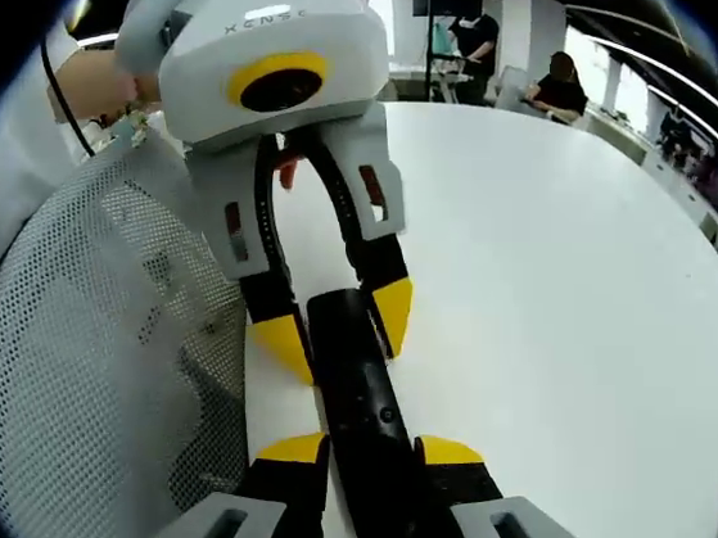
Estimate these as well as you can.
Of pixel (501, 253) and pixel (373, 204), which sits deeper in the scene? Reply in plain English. Pixel (501, 253) is more distant.
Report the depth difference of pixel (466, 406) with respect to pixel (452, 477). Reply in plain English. By about 7.0 centimetres.
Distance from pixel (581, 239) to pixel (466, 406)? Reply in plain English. Straight line: 23.9 centimetres.
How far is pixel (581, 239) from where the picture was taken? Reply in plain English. The camera is 22.8 centimetres from pixel (581, 239).
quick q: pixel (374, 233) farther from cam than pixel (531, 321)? nope
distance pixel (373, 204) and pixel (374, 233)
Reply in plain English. Somewhere around 1.4 centimetres.
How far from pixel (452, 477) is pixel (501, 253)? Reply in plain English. Straight line: 19.6 centimetres.
